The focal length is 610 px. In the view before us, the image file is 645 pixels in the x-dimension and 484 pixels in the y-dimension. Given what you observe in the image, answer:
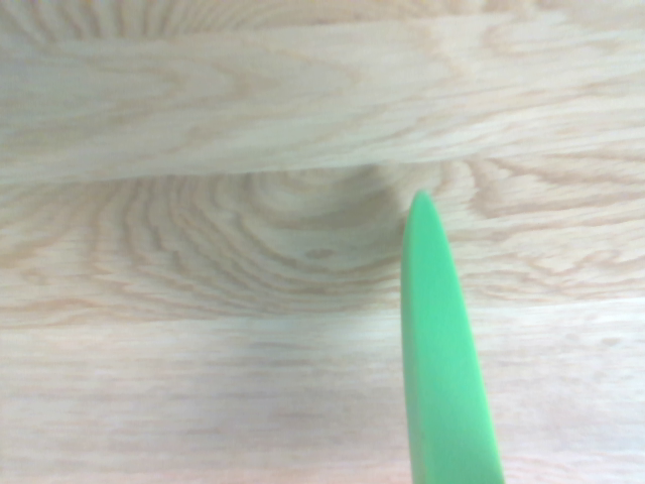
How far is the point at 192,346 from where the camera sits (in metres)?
0.225

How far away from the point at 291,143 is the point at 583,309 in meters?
0.121

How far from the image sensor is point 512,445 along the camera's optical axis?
21.9 centimetres

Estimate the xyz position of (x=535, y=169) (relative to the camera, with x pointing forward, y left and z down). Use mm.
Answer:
(223, -77, -24)

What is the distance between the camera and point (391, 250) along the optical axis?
22.4 cm

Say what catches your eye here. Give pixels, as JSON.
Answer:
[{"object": "green pointed strip", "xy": [439, 354]}]

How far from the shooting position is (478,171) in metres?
0.224

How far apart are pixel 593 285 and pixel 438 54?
0.100 m

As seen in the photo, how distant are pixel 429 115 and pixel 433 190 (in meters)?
0.028

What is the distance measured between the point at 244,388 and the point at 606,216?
14.5cm

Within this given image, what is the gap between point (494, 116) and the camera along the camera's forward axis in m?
0.225

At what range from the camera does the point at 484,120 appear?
22.5 centimetres

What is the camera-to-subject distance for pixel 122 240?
22.8cm

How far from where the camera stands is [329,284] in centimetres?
22.4

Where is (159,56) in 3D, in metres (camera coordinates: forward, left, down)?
(0.229, 0.061, -0.067)
